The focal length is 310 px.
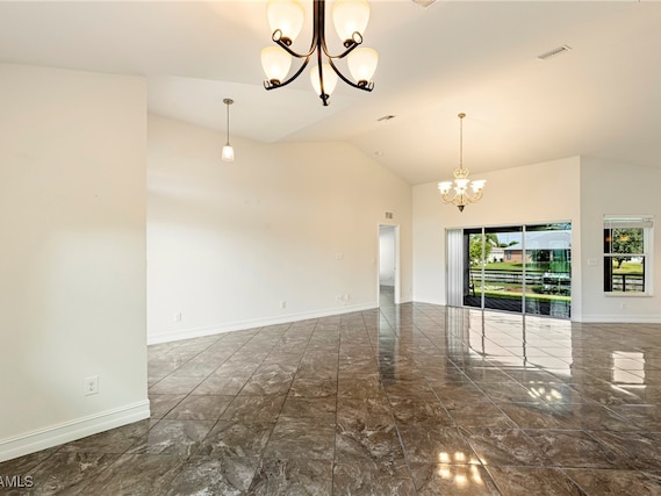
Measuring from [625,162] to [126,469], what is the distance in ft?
28.9

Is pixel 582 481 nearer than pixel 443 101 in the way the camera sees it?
Yes

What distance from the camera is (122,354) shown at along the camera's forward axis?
8.21ft

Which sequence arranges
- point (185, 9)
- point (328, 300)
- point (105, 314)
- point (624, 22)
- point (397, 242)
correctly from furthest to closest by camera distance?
point (397, 242) > point (328, 300) > point (624, 22) > point (105, 314) > point (185, 9)

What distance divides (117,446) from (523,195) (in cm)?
782

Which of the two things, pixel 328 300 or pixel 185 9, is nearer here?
pixel 185 9

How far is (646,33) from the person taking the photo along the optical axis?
3.28 meters

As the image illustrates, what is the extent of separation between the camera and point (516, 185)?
22.7 ft

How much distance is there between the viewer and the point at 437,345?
4639 mm

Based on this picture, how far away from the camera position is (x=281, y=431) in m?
2.41

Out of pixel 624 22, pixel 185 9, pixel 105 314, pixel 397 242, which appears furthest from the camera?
pixel 397 242

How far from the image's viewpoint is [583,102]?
460 centimetres

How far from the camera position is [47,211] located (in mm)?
2225

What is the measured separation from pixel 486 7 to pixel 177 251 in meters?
4.65

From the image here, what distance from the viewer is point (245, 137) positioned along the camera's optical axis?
17.8 ft

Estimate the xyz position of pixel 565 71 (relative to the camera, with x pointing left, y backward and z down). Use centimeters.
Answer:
(-295, -393, -223)

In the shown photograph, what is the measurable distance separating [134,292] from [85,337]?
0.46 meters

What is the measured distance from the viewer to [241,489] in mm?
1825

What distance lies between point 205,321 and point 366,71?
452 centimetres

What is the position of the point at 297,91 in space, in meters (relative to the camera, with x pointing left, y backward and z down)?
(0.38, -3.59, -1.83)

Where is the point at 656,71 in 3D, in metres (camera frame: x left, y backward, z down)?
(-4.02, -3.86, -2.18)

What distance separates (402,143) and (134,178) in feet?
17.7

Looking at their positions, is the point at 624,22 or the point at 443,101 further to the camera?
the point at 443,101
